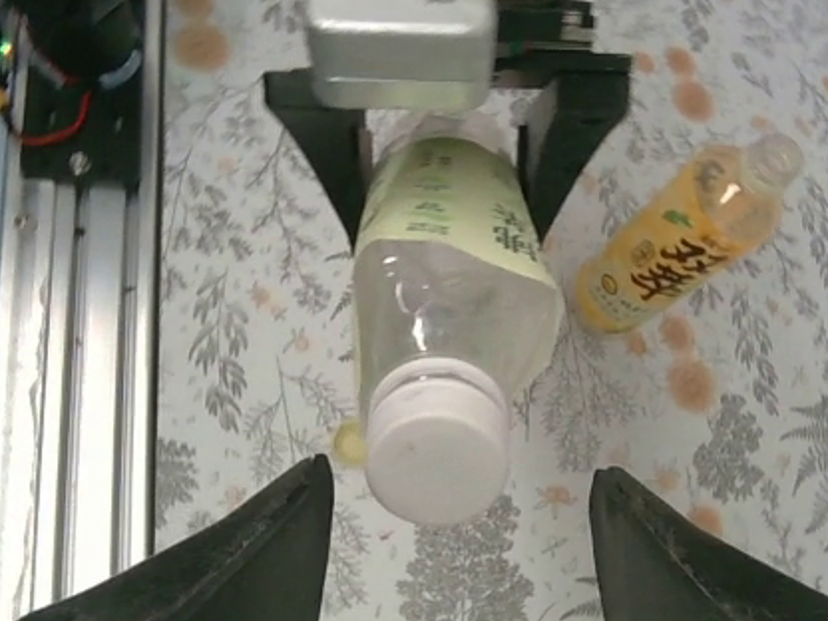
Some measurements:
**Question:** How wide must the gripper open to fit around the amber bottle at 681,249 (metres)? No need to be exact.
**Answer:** Approximately 0.06 m.

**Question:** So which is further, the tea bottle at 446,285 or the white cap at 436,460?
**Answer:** The tea bottle.

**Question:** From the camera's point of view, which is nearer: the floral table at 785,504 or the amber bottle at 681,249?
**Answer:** The amber bottle.

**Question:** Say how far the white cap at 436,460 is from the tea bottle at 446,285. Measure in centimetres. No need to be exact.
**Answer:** Approximately 5 cm.

